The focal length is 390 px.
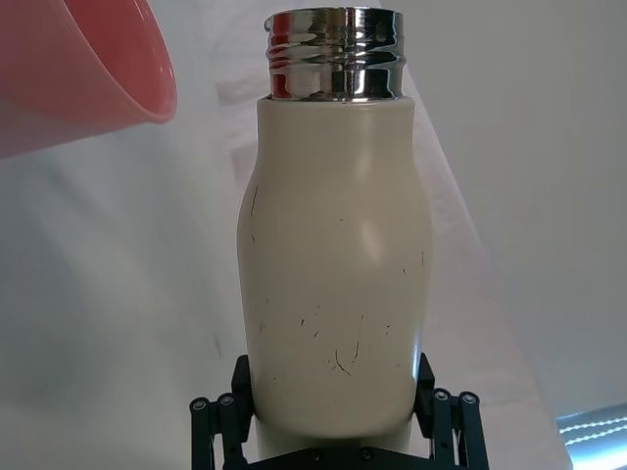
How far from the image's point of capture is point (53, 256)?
0.17 metres

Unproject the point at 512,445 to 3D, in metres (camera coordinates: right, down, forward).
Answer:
(0.232, 0.241, 0.451)

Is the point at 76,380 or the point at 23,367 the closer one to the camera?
the point at 23,367

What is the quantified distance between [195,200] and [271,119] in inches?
11.20

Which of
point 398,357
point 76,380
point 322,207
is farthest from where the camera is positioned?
point 76,380

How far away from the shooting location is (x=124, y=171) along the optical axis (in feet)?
0.86

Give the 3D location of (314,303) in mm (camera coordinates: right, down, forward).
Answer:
(0, 19, 119)

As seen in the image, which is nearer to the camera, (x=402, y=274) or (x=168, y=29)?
(x=402, y=274)

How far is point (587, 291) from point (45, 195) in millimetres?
679

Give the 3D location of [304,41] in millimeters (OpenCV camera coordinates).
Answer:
(-3, -54, 103)

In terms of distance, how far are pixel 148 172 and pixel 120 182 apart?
4.9cm

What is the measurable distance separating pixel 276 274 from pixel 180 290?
7.57 inches

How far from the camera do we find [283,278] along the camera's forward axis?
0.12 meters

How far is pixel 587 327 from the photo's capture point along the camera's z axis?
0.59m

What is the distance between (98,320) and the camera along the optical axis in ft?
0.62

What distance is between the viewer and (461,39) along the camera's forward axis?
59.5 centimetres

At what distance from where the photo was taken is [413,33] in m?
0.62

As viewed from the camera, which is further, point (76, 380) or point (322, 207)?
point (76, 380)

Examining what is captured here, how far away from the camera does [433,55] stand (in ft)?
2.00

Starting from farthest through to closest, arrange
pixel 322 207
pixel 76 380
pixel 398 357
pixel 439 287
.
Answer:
pixel 439 287, pixel 76 380, pixel 398 357, pixel 322 207

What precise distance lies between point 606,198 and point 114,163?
0.64 m

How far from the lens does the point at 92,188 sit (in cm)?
21.9

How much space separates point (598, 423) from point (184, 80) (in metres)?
0.81
